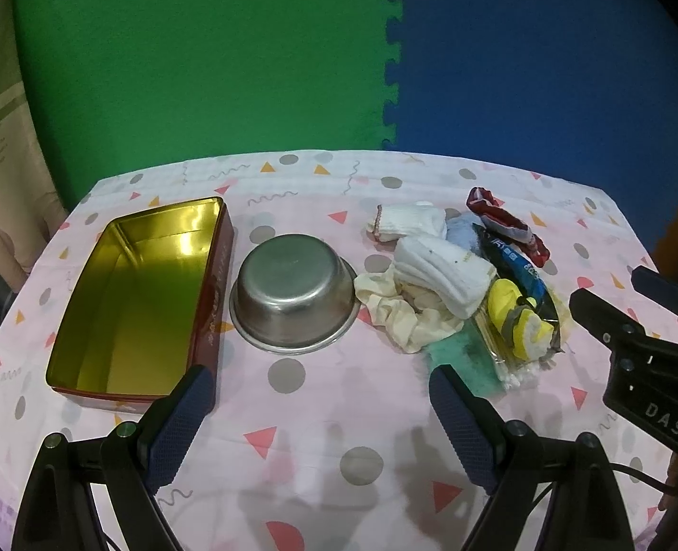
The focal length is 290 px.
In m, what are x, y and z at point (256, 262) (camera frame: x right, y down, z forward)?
(-0.074, -0.012, 0.256)

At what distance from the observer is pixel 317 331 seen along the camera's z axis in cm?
24.7

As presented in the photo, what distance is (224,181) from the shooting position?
16.56 inches

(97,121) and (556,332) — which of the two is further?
(97,121)

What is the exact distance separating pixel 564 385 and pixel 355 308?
0.766 ft

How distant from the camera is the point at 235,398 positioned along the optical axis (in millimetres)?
216

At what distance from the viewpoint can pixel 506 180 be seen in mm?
430

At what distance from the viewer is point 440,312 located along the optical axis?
230 millimetres

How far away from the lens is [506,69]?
0.333m

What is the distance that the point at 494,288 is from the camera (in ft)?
0.721

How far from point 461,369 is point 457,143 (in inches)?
16.01

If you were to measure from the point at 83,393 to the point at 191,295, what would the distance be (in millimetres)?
155

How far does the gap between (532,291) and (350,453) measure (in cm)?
20.8

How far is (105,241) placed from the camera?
28.7 cm

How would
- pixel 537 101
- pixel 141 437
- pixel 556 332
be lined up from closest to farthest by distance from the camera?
pixel 141 437 → pixel 556 332 → pixel 537 101

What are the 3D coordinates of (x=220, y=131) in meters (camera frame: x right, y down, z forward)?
(-0.205, -0.258, 0.446)

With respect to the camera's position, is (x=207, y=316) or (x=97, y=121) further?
(x=97, y=121)

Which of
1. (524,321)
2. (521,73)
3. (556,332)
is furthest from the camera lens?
(521,73)

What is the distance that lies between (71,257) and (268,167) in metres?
0.364

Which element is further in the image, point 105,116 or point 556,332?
point 105,116

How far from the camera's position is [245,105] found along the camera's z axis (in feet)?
1.358

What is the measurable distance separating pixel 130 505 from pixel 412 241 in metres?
0.232

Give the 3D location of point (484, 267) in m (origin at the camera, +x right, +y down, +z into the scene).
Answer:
(0.118, -0.008, 0.218)
